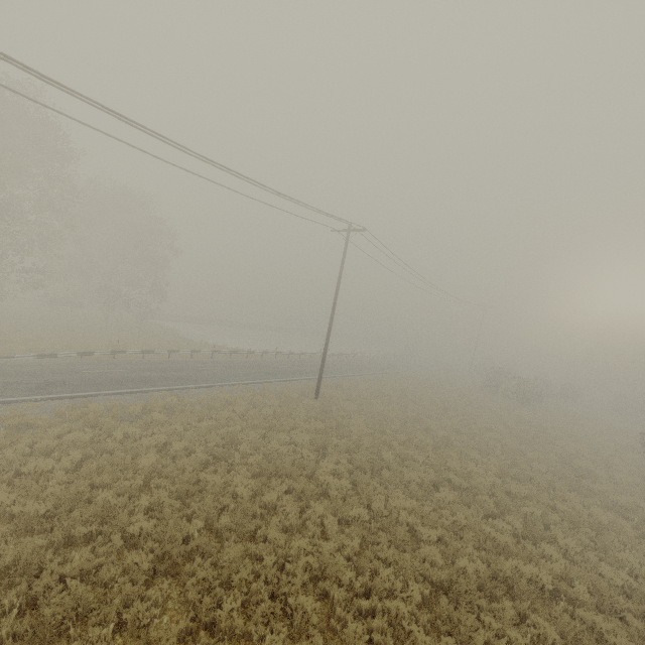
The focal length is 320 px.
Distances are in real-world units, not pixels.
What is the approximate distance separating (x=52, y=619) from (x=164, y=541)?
199 centimetres

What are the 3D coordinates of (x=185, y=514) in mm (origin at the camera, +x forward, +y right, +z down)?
(8938, -3784, 5321)

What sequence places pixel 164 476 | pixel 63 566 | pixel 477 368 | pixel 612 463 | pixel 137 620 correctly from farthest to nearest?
pixel 477 368 > pixel 612 463 > pixel 164 476 > pixel 63 566 > pixel 137 620

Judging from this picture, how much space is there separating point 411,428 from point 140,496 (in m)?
14.6

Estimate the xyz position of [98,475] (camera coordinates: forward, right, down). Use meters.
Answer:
(9.48, -6.59, 4.49)

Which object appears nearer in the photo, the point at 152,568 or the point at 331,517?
the point at 152,568

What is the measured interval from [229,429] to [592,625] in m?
12.6

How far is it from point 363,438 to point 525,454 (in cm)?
952

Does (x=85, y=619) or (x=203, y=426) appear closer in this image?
(x=85, y=619)

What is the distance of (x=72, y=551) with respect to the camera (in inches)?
285

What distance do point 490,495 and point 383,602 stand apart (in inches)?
325

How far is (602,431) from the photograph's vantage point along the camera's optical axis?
1081 inches

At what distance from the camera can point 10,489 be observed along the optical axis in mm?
8461

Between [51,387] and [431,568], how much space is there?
1773 cm

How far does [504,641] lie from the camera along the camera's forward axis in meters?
6.52

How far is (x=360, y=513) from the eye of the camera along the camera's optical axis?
32.3 ft

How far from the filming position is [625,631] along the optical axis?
723cm

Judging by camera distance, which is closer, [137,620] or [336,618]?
[137,620]

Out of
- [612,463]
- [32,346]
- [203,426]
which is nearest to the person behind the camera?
[203,426]
